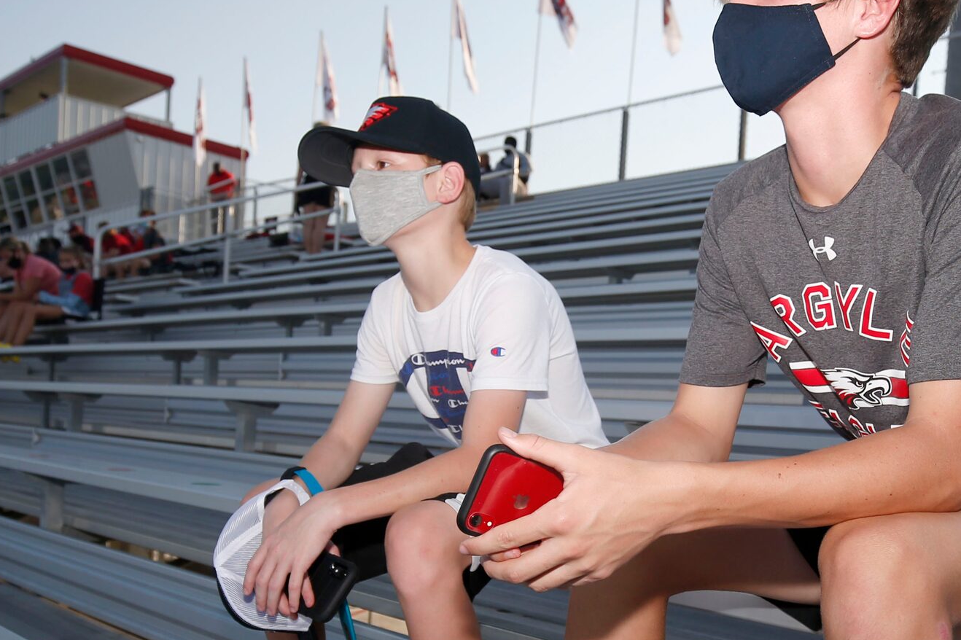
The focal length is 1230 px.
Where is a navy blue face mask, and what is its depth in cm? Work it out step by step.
Position in the image: (771, 52)
Endpoints: (720, 66), (857, 37)
Size in pixels = √((857 - 720)² + (66 - 37)²) = 140 px
Actual size ≈ 14.7 cm
Distance from the camera = focal length · actual size / size in pixels = 1230 · 14.7 / 140 = 129.2 cm
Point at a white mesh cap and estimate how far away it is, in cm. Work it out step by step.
Position in the image: (243, 552)
Endpoints: (251, 499), (255, 628)
Size in pixels = √((255 - 251)² + (628 - 499)²) = 129 px
Actual size ≈ 17.6 cm
Distance from the camera = focal length · actual size / size in pixels = 1230 · 17.6 / 129 = 167.8 cm
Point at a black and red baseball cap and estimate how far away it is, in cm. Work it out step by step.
Position in the image: (388, 138)
Endpoints: (298, 150), (467, 127)
Size in pixels = √((467 - 298)² + (150 - 127)²) = 171 px
Actual size ≈ 25.3 cm
Distance from the camera = focal length · actual size / size in pixels = 1230 · 25.3 / 171 = 182.0 cm
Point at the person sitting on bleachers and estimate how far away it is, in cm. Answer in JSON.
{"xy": [916, 411], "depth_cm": 116.3}
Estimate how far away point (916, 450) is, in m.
1.124
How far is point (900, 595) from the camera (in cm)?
105.8
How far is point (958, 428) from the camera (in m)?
1.143
